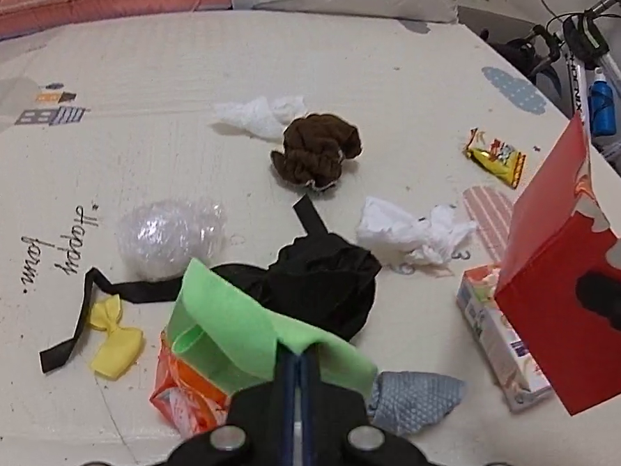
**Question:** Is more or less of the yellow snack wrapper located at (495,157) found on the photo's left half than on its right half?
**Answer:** Less

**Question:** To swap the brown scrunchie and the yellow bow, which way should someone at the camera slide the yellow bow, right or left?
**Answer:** Right

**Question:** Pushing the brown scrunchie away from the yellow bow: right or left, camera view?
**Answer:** Right

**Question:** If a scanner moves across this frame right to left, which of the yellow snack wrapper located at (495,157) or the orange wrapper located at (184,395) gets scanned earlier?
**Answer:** The yellow snack wrapper

